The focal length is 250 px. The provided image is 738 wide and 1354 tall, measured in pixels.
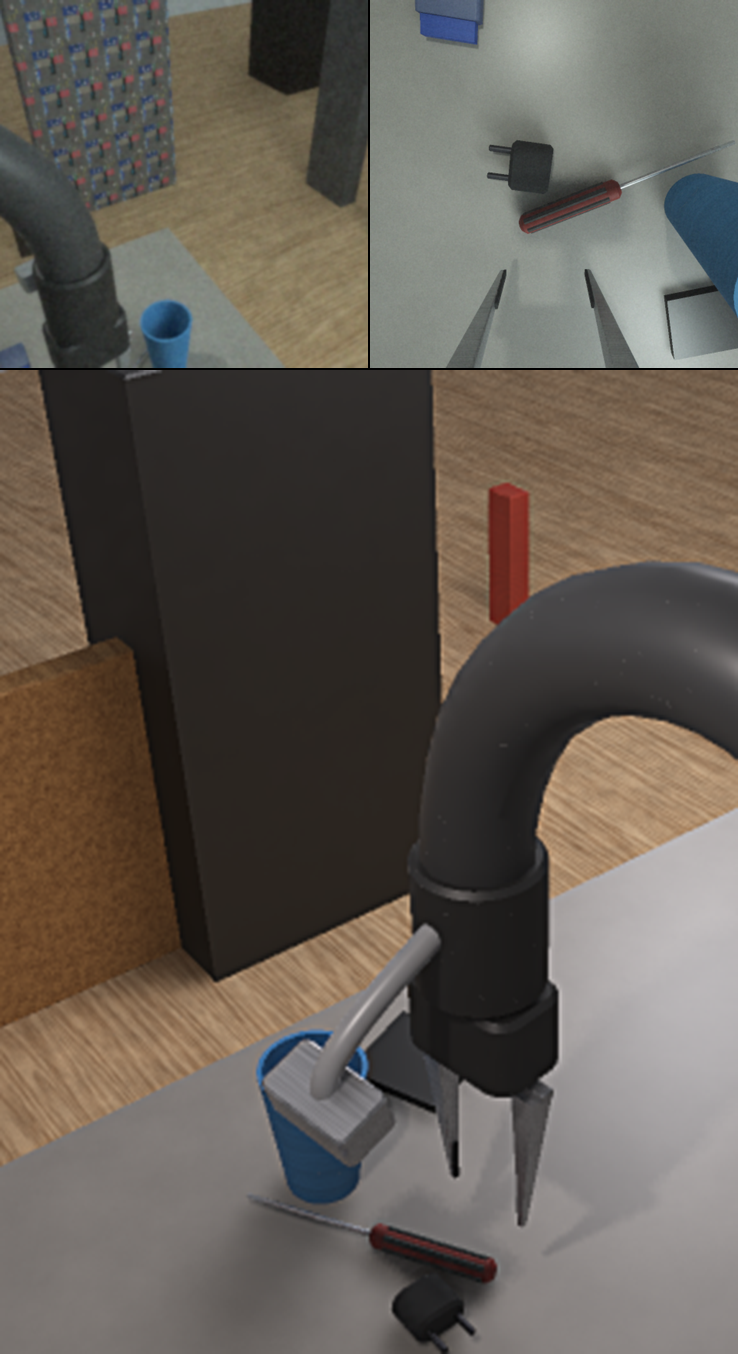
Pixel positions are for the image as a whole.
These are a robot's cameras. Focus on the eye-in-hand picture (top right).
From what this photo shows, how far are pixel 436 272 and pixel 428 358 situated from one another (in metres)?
0.097

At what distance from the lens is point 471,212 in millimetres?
192

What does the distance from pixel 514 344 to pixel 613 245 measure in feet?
0.435

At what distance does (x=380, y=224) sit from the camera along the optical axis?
7.67 inches

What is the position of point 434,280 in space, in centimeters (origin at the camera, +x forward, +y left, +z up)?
(21.0, 9.8, -8.0)

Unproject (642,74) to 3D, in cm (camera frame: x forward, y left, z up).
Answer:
(16.4, -5.8, 7.2)

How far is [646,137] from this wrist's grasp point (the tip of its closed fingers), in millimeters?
114

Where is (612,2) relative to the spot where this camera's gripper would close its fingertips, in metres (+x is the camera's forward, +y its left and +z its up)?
(-0.007, -0.040, 0.166)

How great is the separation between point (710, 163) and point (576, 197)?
102 mm

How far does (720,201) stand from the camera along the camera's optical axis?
0.132 m

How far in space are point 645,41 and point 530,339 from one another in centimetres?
25.6

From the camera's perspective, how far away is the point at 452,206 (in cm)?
19.1

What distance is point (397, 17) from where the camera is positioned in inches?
6.07

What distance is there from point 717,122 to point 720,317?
16.7cm

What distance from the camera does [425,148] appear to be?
0.178 metres

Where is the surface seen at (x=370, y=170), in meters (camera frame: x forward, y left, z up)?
(0.182, 0.130, 0.010)

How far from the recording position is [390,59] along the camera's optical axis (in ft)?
0.528

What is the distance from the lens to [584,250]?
0.202m

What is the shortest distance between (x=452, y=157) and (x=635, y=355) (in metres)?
0.242

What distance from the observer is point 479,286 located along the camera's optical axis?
0.697 feet
